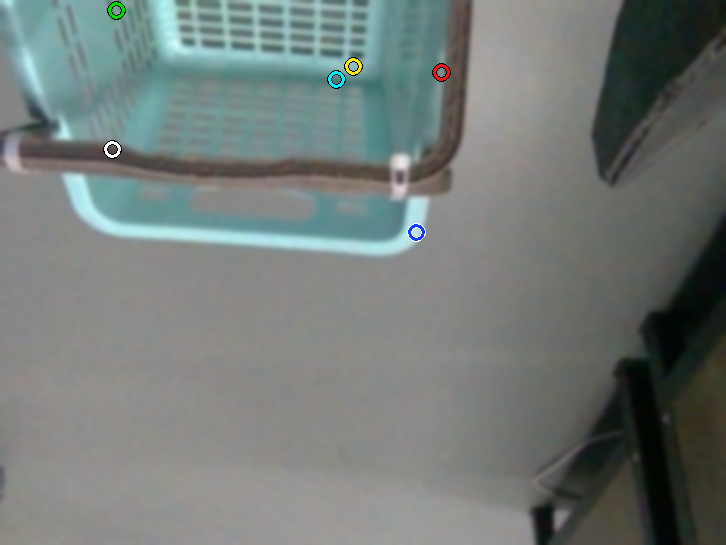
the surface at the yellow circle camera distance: 29in
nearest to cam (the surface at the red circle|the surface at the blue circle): the surface at the red circle
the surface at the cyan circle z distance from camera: 30in
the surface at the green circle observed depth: 25in
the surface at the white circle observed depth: 17in
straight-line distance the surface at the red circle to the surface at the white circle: 8in
